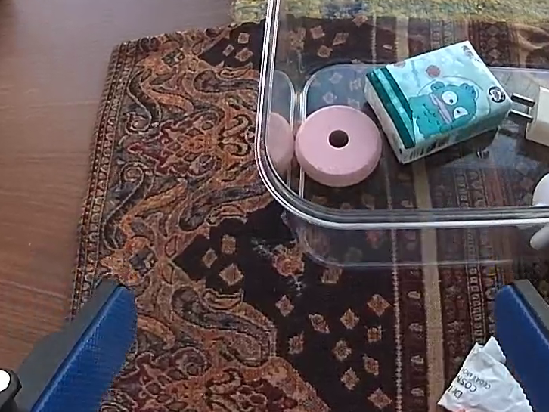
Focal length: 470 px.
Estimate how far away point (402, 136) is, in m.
0.25
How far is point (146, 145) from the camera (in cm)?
28.0
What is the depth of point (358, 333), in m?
0.23
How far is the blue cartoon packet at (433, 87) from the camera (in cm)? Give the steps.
Actual size ≈ 5.8 cm
Edge pixels: (420, 54), (455, 143)
Apparent size = √((455 - 420)² + (143 - 54)²) = 96 px
Depth = focal length · actual size / apparent size = 470 · 5.8 / 96 = 28.4 cm
